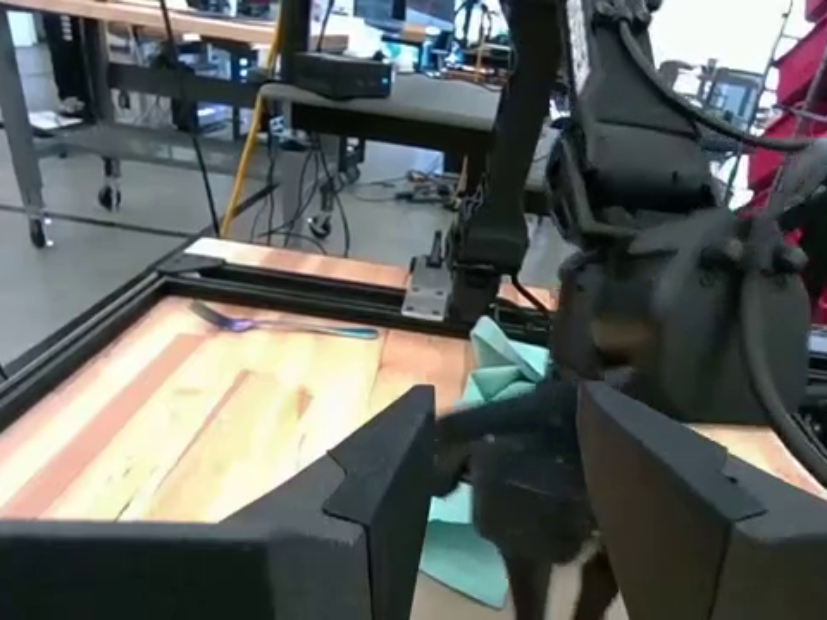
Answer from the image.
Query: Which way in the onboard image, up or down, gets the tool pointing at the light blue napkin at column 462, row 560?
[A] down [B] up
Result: A
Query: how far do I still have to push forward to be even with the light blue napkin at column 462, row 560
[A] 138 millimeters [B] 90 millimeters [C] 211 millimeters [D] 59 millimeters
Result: C
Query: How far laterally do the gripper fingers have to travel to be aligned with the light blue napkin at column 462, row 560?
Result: 8 millimeters to the left.
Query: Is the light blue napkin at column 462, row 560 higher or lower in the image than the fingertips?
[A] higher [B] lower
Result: B
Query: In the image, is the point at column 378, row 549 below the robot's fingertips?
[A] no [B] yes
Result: B
